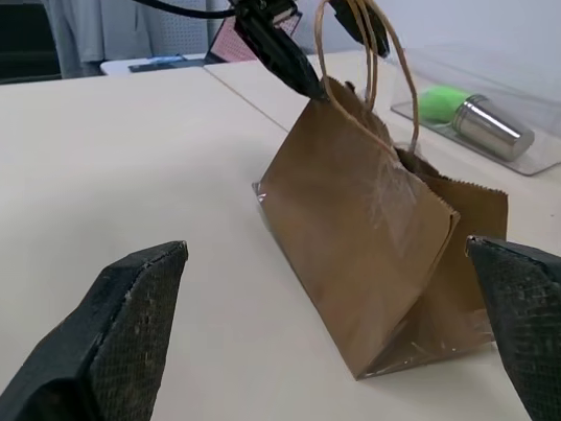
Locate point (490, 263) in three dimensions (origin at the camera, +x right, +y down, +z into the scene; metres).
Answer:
(0.047, 0.012, 0.092)

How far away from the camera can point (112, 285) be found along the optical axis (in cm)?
7.2

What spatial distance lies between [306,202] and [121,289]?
252mm

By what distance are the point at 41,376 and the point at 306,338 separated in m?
0.233

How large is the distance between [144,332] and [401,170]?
0.184 metres

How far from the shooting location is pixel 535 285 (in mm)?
75

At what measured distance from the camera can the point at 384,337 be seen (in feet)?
0.757

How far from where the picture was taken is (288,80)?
292 mm

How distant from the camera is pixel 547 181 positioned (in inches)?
19.84

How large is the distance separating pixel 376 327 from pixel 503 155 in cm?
39.2

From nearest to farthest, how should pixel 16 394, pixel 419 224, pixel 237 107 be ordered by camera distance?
pixel 16 394 → pixel 419 224 → pixel 237 107

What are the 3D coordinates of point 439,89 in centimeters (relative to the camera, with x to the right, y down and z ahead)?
(22.3, -17.0, 57.5)

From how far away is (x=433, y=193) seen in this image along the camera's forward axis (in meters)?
0.206

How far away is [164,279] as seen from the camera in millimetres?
86

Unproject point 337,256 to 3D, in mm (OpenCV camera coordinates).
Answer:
(39, 31, 278)

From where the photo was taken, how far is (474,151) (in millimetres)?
552

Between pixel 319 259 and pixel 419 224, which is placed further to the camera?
pixel 319 259

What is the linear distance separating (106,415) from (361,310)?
0.207 meters

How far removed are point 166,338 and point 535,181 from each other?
539 millimetres

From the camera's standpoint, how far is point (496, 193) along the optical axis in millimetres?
221

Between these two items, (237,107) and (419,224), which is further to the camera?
(237,107)

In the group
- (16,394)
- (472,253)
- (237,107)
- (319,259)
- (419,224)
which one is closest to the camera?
(16,394)

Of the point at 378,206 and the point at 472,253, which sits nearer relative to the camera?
the point at 472,253
